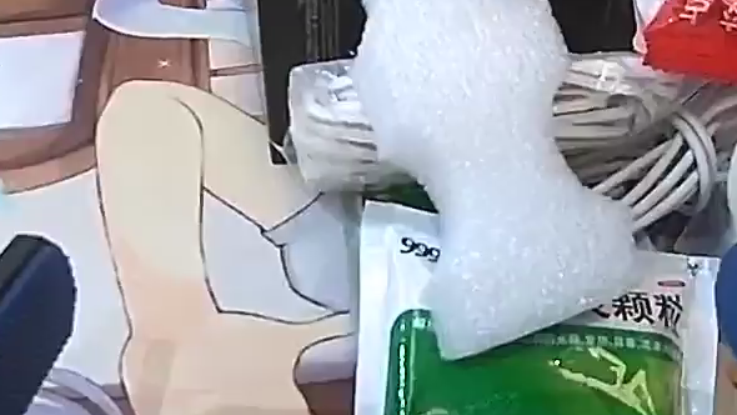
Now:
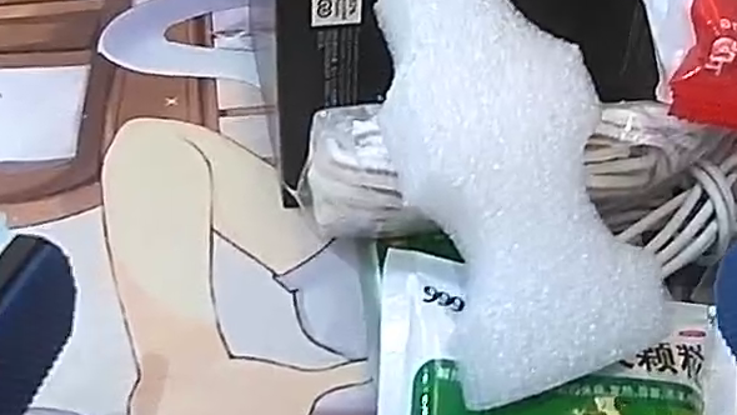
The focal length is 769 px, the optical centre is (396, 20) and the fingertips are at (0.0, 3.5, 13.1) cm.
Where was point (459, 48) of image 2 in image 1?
[427, 2]
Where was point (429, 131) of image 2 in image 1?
[398, 85]
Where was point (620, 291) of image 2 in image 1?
[588, 240]
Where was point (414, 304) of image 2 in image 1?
[391, 255]
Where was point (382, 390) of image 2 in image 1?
[362, 341]
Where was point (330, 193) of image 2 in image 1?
[310, 148]
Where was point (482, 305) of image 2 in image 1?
[452, 255]
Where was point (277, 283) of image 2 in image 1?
[265, 238]
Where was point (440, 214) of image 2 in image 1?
[413, 166]
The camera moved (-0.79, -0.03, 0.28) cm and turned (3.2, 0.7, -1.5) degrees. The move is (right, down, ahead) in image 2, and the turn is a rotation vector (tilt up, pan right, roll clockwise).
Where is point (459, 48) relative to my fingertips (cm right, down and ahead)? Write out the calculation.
Same point in image 1: (427, 2)
Lens distortion: small
Without the rotation = (427, 2) rotated by (-3.2, -0.7, 1.5) degrees = (417, 46)
Disparity in x = 417 - 459 = -42 px
Pixels from centre = 417 - 396 = 21 px
Depth = (focal length · move right - pixels from centre · move ahead) / disparity = (769 · (-0.79) - 21 · 0.28) / (-42) = (-607.51 - 5.88) / (-42) = -613.39 / (-42) = 14.6 cm
Right of the camera = (x - centre x) · depth / focal length = (459 - 396) · 14.6 / 769 = 1.2 cm
Down from the camera = (y - centre y) · depth / focal length = (48 - 20) · 14.6 / 769 = 0.5 cm
From the fingertips = (right, down, depth) - fingertips = (1.2, 0.5, 14.6) - (0.0, 3.5, 13.1) = (1.2, -3.0, 1.5) cm
Between the fingers? no
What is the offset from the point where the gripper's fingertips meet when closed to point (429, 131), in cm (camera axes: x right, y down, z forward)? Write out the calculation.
Same point in image 1: (398, 85)
Lens distortion: small
Without the rotation = (398, 85) rotated by (-3.2, -0.7, 1.5) degrees = (386, 128)
Disparity in x = 386 - 429 = -43 px
Pixels from centre = 386 - 396 = -10 px
Depth = (focal length · move right - pixels from centre · move ahead) / disparity = (769 · (-0.79) - (-10) · 0.28) / (-43) = (-607.51 - (-2.8)) / (-43) = -604.71 / (-43) = 14.1 cm
Right of the camera = (x - centre x) · depth / focal length = (429 - 396) · 14.1 / 769 = 0.6 cm
Down from the camera = (y - centre y) · depth / focal length = (131 - 20) · 14.1 / 769 = 2.0 cm
From the fingertips = (right, down, depth) - fingertips = (0.6, 2.0, 14.1) - (0.0, 3.5, 13.1) = (0.6, -1.5, 1.0) cm
Between the fingers? maybe
